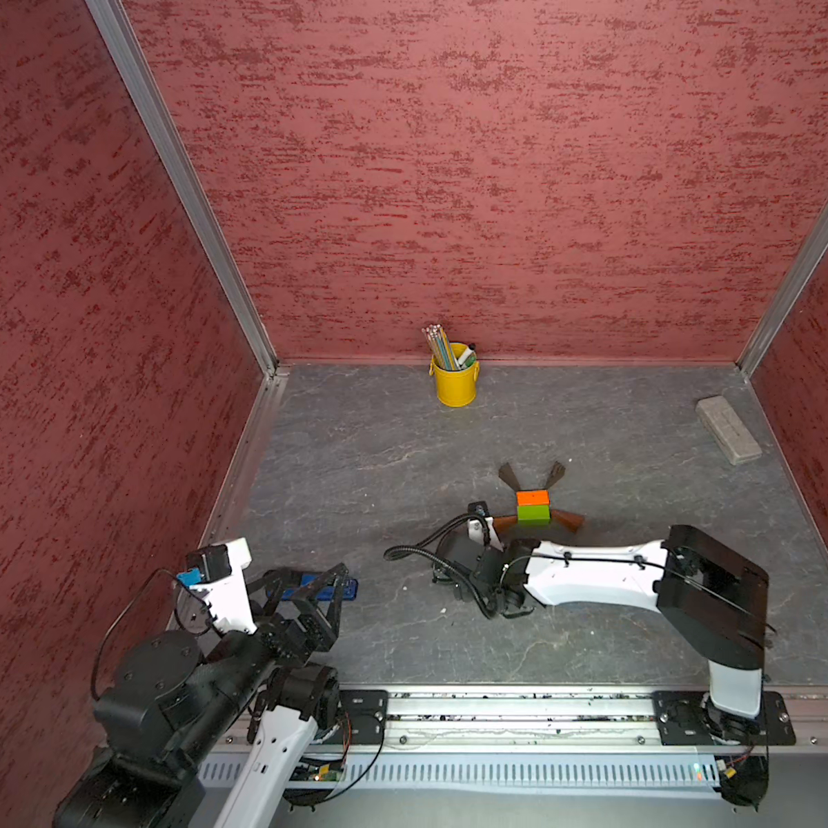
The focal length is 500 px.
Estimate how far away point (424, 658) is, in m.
0.81
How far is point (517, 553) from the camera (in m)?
0.64
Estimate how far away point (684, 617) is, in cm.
46.4
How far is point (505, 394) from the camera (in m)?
1.18
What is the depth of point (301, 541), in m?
0.94
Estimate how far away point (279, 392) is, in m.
1.20
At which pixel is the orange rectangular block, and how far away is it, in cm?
(524, 497), 97.0 cm
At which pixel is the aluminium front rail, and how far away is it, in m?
(418, 719), 0.765 m
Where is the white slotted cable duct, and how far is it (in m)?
(693, 769), 0.718 m
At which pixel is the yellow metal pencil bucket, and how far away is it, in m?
(456, 388), 1.119 m
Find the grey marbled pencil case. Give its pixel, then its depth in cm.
(722, 422), 108.6 cm
